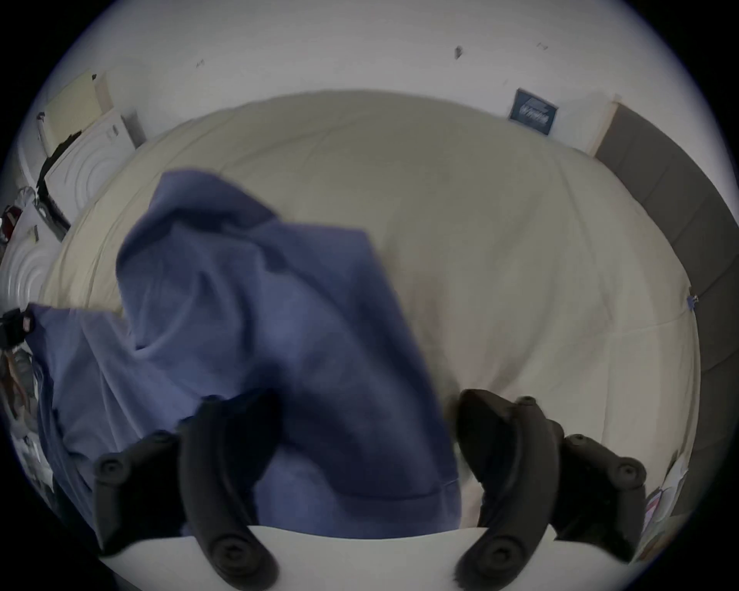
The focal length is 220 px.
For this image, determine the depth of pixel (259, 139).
approx. 234 mm
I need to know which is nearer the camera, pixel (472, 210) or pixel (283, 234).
pixel (283, 234)
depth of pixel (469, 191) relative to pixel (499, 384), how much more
approx. 72 mm
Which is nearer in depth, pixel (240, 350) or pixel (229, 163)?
pixel (240, 350)
